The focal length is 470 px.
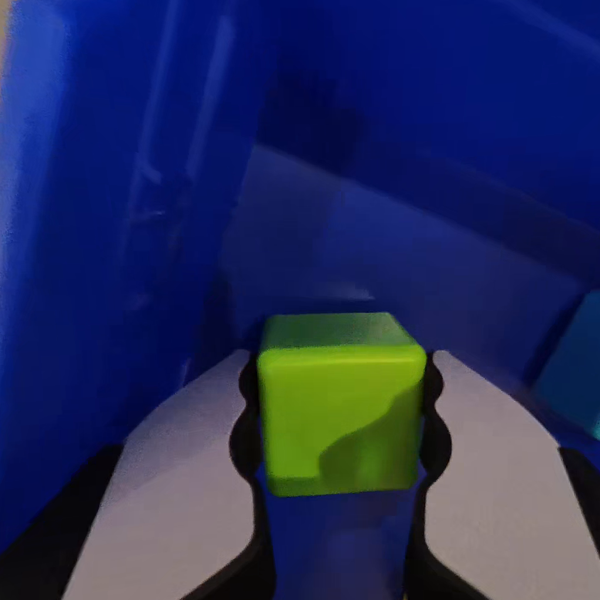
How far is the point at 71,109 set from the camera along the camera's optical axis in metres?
0.06

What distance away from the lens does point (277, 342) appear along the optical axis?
121mm

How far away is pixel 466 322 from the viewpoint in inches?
6.42

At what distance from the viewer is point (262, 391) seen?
11.4 centimetres

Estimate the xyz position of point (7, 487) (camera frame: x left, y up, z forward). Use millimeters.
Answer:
(42, -28, 69)

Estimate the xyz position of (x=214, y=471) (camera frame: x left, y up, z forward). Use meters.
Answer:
(0.015, -0.032, 0.083)

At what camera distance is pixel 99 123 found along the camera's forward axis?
0.216 ft

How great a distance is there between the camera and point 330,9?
0.10 meters

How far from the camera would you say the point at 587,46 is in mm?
81

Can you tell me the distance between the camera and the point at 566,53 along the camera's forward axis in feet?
0.28

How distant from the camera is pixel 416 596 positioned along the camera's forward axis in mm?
66
